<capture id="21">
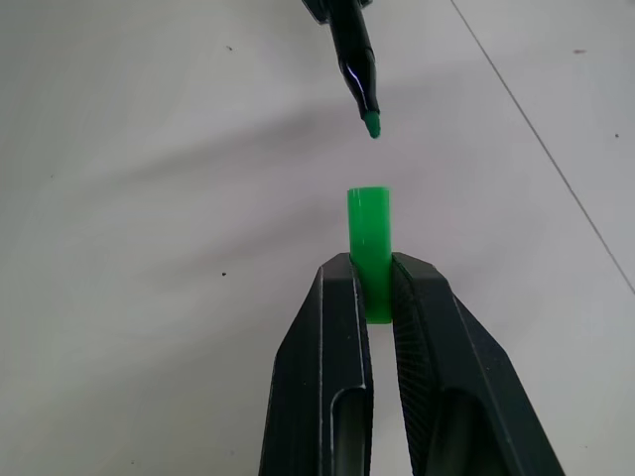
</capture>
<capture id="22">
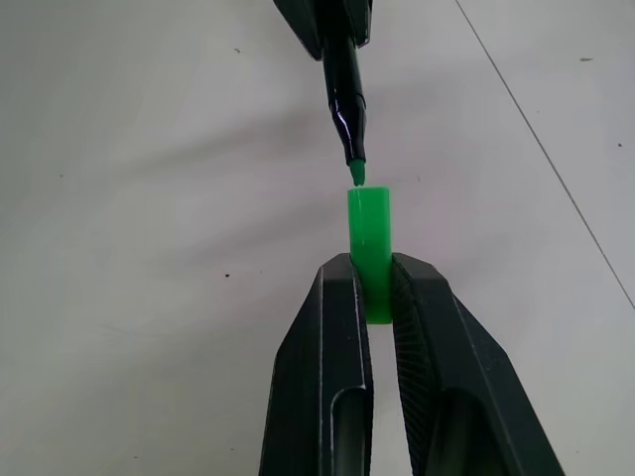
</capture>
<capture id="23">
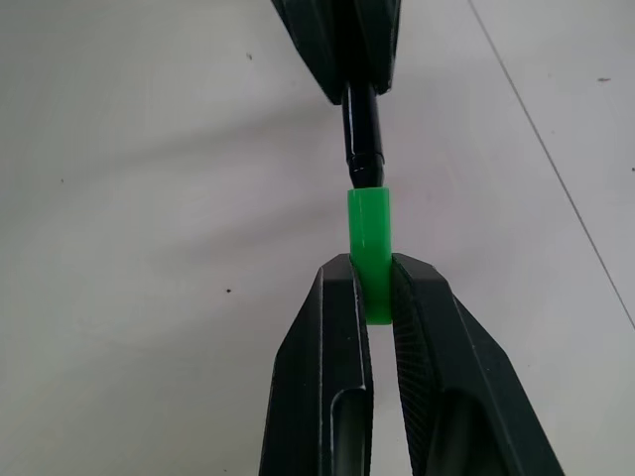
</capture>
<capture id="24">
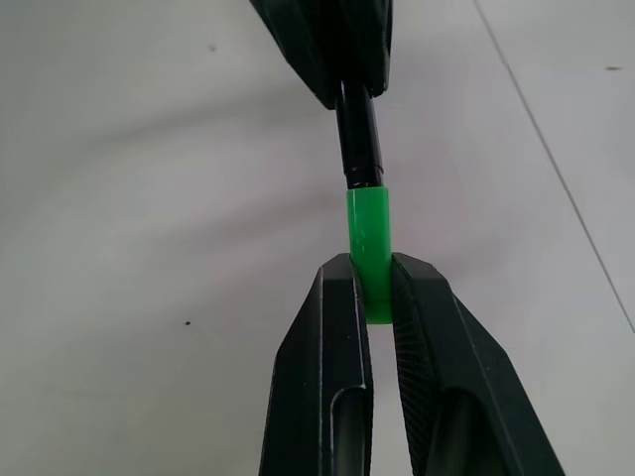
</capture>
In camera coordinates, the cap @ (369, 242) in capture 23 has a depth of 3.7 in.
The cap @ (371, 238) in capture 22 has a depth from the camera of 3.7 in.
